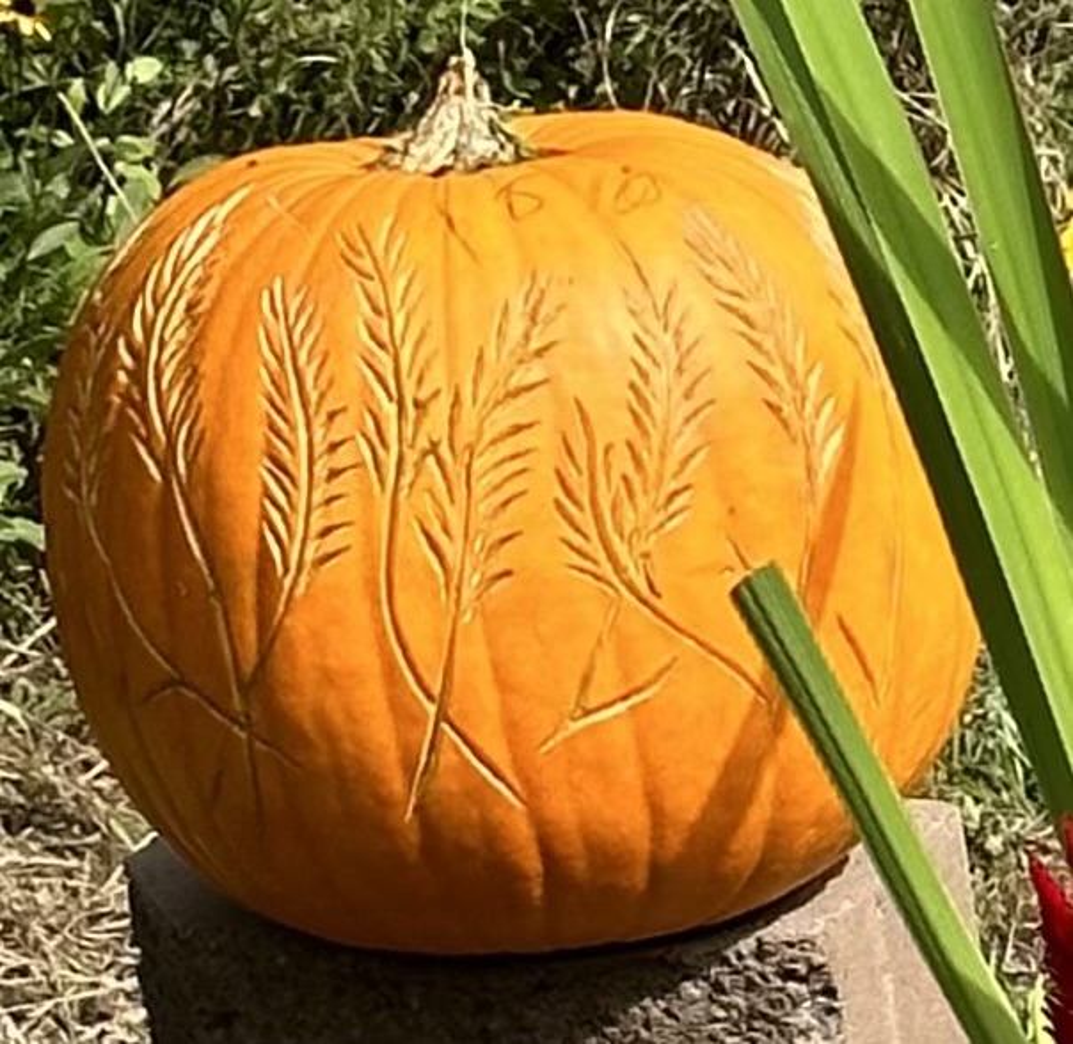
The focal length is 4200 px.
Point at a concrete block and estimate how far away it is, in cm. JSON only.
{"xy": [555, 1000], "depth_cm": 171.9}
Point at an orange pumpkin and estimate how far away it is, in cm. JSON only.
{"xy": [492, 531], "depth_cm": 159.7}
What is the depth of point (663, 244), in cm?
162.4
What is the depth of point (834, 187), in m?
1.147
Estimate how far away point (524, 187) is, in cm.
164.3
